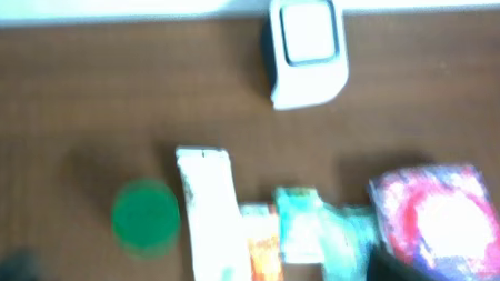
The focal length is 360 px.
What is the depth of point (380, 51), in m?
0.518
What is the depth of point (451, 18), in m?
0.548
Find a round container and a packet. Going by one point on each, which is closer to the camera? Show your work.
Round container: pixel (145, 214), depth ≈ 34.1 cm
Packet: pixel (218, 240), depth ≈ 38.2 cm
Compare the depths: 34.1 < 38.2
Closer to the camera: round container
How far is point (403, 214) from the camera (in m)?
0.400
